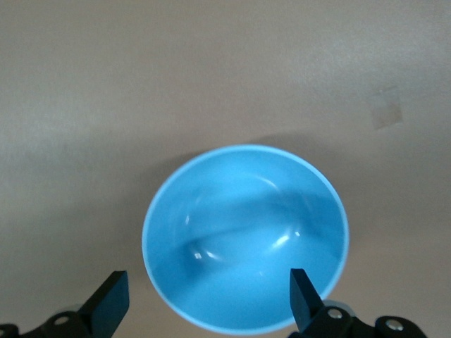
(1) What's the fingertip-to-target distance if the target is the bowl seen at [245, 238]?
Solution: About 65 millimeters from the bowl seen at [245, 238].
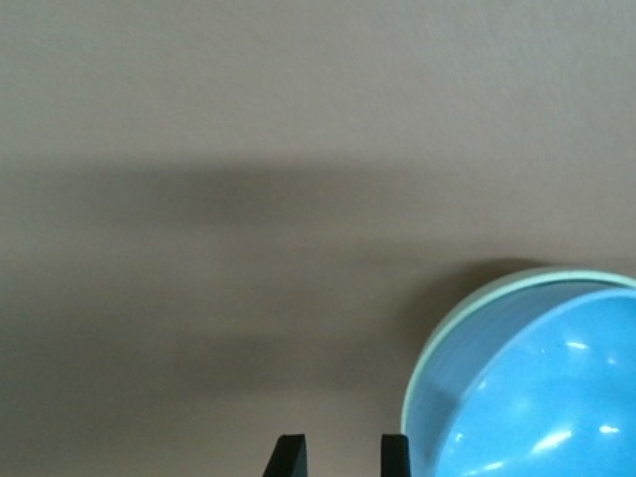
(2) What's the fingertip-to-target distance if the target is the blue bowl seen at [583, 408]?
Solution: About 146 millimeters from the blue bowl seen at [583, 408].
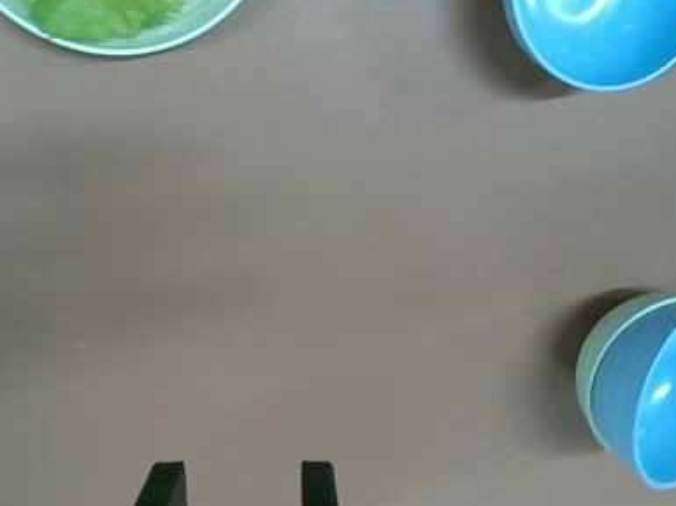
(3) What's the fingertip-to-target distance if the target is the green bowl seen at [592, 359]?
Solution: About 392 millimeters from the green bowl seen at [592, 359].
